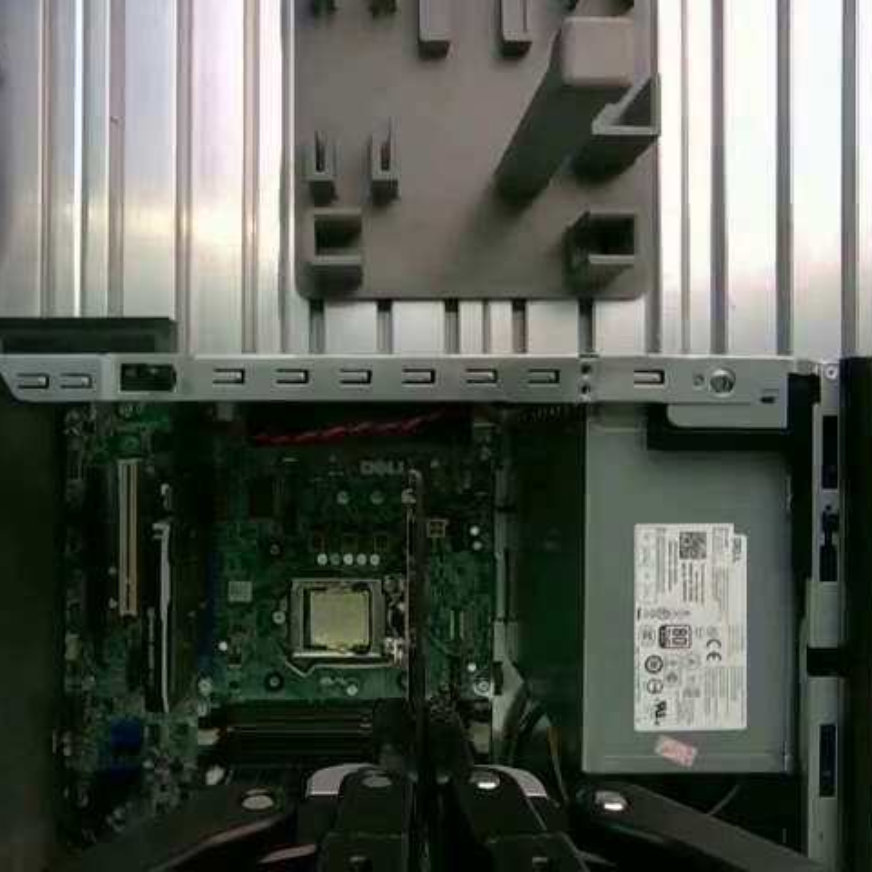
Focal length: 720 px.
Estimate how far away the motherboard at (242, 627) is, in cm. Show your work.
True size: about 24.1 cm
Edge pixels: (67, 623), (493, 634)
Size in pixels = sqrt((493 - 67)^2 + (634 - 623)^2) = 426 px
Depth = focal length * true size / size in pixels = 720 * 24.1 / 426 = 40.7 cm
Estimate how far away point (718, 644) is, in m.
0.267
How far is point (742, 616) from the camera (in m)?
0.267
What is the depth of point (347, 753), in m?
0.401
